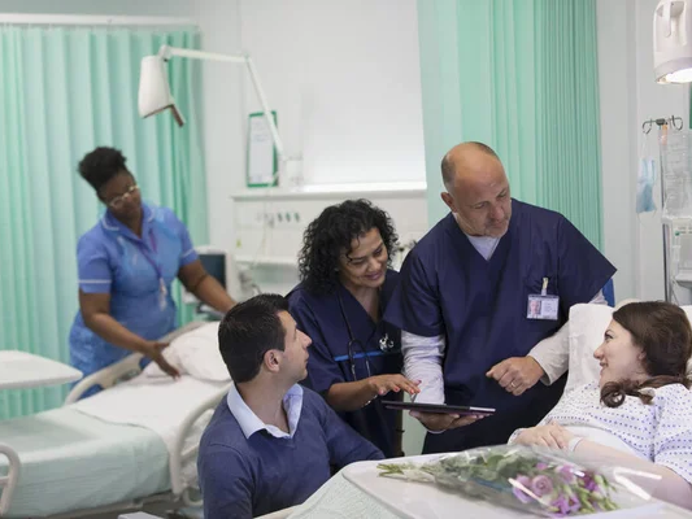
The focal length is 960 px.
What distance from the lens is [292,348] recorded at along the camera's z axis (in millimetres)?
2143

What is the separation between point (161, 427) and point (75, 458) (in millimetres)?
323

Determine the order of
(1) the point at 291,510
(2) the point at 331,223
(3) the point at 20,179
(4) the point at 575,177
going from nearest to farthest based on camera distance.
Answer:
(1) the point at 291,510
(2) the point at 331,223
(4) the point at 575,177
(3) the point at 20,179

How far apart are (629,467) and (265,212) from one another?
3.41 m

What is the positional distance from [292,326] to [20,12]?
12.1 feet

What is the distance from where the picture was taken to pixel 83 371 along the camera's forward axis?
388 cm

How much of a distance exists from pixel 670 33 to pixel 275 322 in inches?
47.5

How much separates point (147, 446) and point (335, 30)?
2.32m

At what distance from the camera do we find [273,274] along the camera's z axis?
4.97 meters

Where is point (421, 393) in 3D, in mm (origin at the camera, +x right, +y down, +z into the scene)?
(185, 331, 2367)

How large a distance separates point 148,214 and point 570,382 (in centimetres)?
203

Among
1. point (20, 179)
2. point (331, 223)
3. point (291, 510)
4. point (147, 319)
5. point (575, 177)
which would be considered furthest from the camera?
point (20, 179)

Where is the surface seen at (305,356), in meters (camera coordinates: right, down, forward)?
(-0.09, 0.22, 2.15)

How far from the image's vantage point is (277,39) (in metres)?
4.97

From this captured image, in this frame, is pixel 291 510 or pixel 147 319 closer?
pixel 291 510

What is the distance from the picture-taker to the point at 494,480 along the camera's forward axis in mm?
1481

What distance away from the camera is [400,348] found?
259cm

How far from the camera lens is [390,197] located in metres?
4.05

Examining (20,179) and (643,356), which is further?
(20,179)

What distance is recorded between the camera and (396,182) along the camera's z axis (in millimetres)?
4325

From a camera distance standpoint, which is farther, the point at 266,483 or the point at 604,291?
the point at 604,291

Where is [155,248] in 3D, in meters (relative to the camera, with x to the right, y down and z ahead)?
(-0.75, -0.04, 3.77)

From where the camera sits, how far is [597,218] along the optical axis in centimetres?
322
